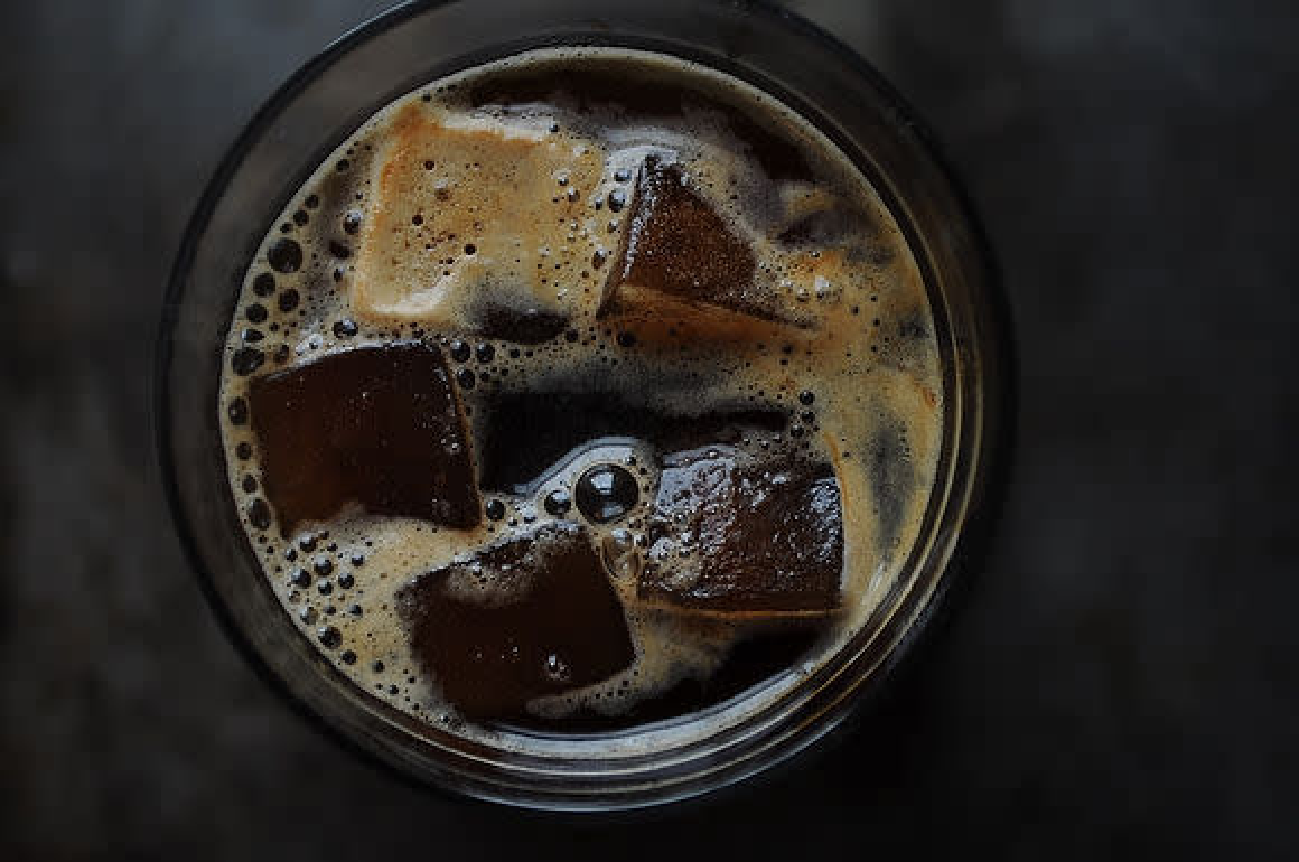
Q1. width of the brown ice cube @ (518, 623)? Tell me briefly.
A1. 0.022 metres, roughly.

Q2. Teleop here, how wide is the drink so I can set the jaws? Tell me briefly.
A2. About 0.074 metres, judging by the image.

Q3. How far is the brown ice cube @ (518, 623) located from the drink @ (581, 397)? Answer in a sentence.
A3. That's roughly 0.024 metres.

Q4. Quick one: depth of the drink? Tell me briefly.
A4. 0.228 metres or so.

